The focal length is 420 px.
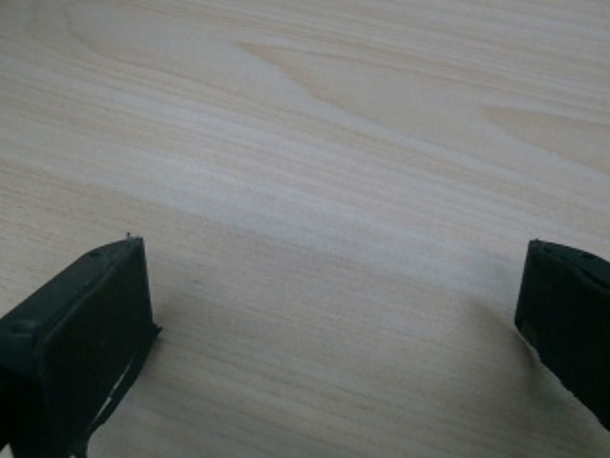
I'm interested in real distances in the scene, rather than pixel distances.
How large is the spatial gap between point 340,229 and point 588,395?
0.210 feet

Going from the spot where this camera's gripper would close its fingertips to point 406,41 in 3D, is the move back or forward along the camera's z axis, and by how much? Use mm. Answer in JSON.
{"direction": "forward", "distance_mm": 39}

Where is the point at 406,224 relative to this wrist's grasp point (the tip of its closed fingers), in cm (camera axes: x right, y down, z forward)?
(2.2, -0.8, 0.3)

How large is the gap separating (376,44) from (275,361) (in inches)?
4.57

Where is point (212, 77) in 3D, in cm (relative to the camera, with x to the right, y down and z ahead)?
(-3.1, -5.1, 13.9)

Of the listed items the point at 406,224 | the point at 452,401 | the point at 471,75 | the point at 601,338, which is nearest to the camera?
the point at 601,338

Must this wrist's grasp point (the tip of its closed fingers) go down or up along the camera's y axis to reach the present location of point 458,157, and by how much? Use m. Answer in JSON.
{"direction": "up", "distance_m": 0.028}

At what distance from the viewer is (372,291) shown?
0.106m

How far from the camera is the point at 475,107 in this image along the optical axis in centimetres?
13.7

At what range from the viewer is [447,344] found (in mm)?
100

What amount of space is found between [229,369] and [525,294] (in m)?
0.066

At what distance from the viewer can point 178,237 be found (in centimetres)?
11.1

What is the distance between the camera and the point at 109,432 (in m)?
0.088

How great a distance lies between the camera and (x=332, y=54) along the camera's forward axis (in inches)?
5.78

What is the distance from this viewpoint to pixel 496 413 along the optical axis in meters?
0.093

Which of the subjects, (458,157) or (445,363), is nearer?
(445,363)

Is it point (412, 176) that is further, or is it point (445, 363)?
point (412, 176)

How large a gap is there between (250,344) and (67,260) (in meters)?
0.053

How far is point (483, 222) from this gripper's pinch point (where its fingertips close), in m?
0.044

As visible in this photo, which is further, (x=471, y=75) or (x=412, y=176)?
(x=471, y=75)

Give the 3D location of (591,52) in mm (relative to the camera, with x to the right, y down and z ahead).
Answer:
(105, -64, 152)

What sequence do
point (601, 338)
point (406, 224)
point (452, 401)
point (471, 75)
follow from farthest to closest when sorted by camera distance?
point (471, 75) → point (406, 224) → point (452, 401) → point (601, 338)

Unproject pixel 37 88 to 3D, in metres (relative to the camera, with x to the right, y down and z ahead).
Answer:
(-0.089, -0.046, 0.135)

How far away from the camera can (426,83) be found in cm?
14.1

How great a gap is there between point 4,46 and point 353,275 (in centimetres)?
14.6

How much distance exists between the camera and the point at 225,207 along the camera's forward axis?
0.116m
